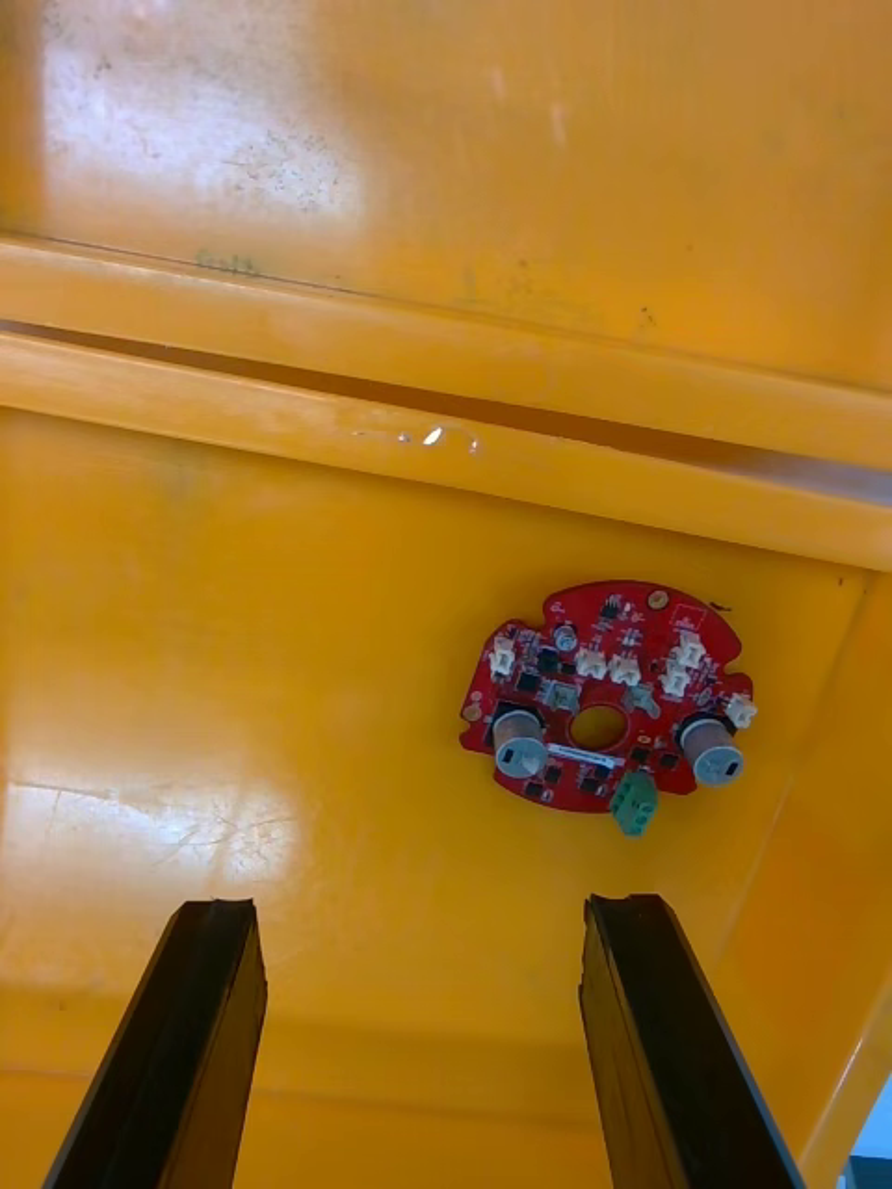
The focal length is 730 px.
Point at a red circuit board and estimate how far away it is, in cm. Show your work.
Position in the image: (645, 625)
Edges: (483, 648), (681, 724)
Size in the image = √((681 - 483)² + (724 - 648)²) = 212 px
Real size ≈ 7.1 cm
Distance from the camera = focal length × real size / size in the image = 730 × 7.1 / 212 = 24.4 cm
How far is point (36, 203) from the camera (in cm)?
19.7
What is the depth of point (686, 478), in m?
0.160
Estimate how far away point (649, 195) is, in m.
0.201
